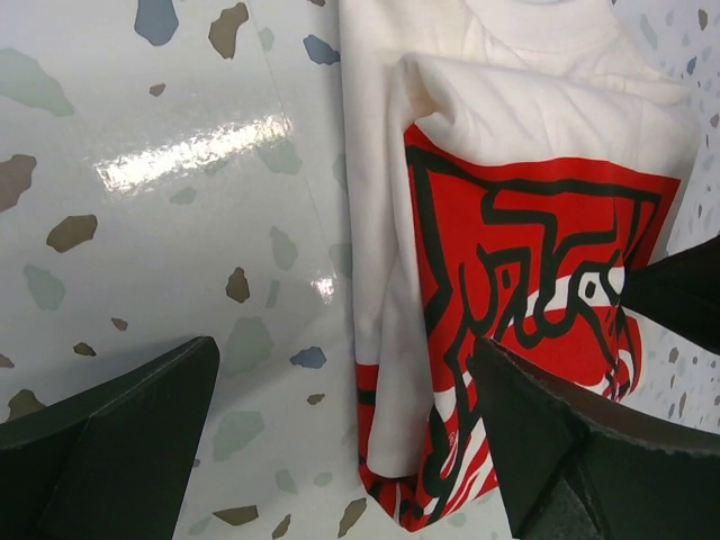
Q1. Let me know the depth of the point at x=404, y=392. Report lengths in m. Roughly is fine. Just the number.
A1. 0.18

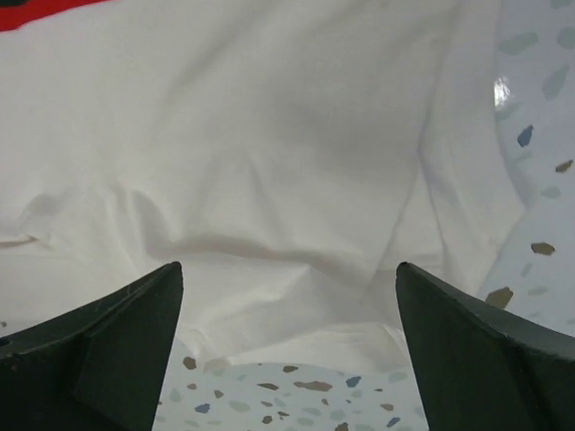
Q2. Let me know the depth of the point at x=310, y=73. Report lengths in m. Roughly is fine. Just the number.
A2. 0.20

